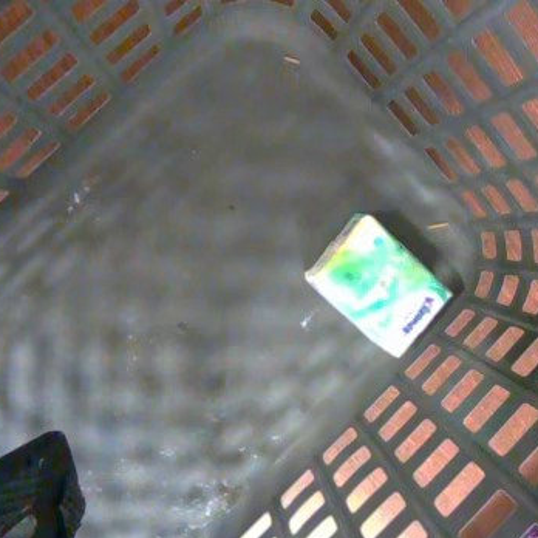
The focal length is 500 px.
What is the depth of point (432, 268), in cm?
32.1
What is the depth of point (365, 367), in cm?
31.3
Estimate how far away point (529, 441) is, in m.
0.21
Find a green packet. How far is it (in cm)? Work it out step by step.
Pixel: (367, 275)
Edges: (333, 243), (424, 326)
Size in pixels = sqrt((424 - 333)^2 + (326 - 243)^2) = 123 px
Real size: about 7.3 cm
Depth = focal length * real size / size in pixels = 500 * 7.3 / 123 = 29.7 cm
